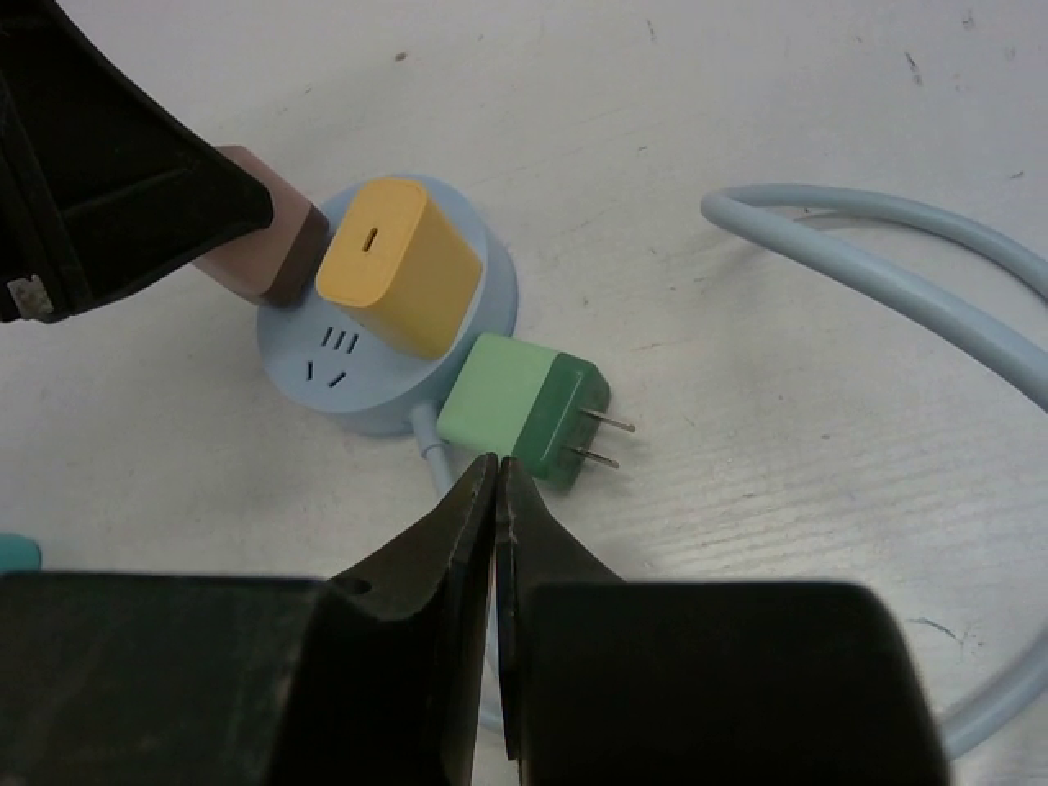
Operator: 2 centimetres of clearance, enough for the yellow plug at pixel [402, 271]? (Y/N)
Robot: N
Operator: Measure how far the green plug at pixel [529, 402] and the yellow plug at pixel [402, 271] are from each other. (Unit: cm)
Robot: My estimate is 5.6 centimetres.
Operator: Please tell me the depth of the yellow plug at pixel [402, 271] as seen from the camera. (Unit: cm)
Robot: About 18.4 centimetres from the camera.
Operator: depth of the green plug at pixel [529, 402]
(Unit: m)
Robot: 0.202 metres or so.
